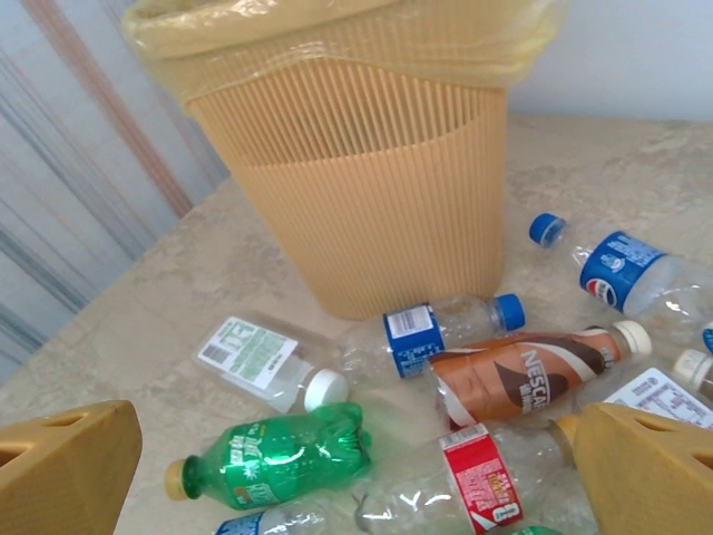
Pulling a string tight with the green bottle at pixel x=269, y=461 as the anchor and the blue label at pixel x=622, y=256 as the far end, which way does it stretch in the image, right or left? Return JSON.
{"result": "right"}
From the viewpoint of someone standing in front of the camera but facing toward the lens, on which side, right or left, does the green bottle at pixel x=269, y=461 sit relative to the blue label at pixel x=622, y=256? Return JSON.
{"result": "right"}
